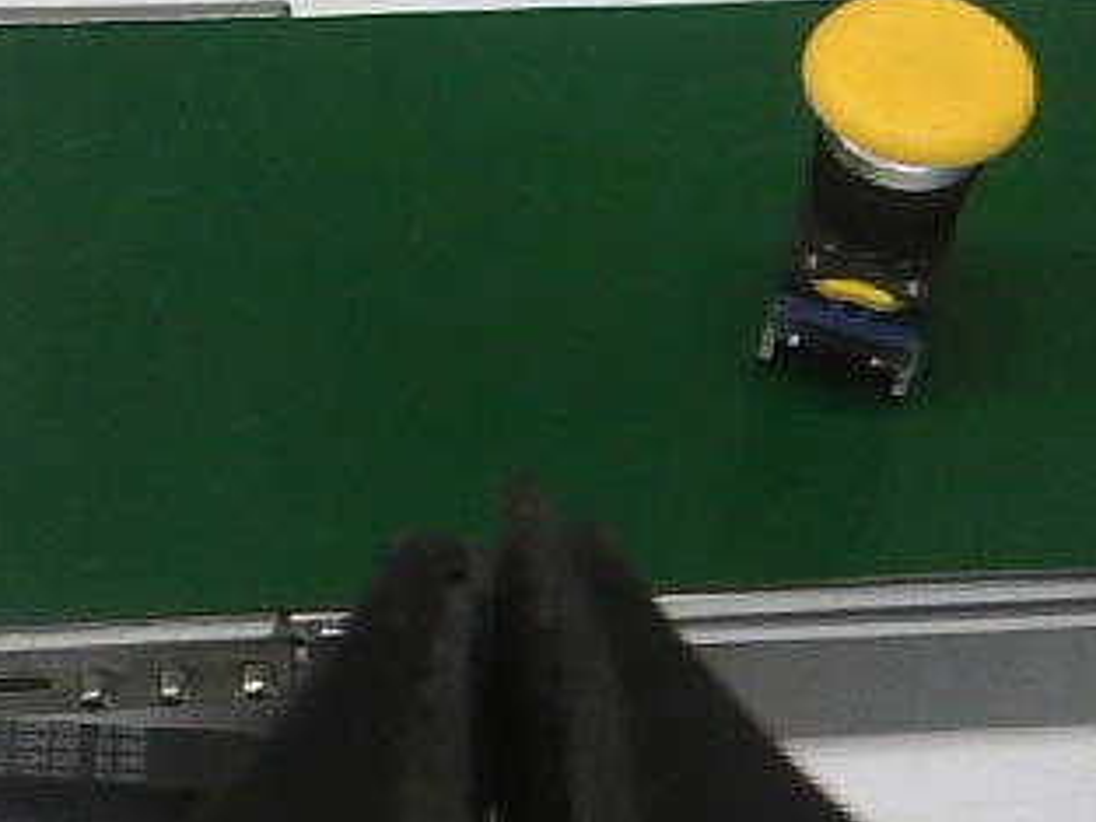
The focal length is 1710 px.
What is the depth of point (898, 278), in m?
0.31
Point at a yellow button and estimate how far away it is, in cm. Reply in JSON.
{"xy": [915, 78], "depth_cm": 28.4}
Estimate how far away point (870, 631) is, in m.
0.32
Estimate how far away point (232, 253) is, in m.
0.36
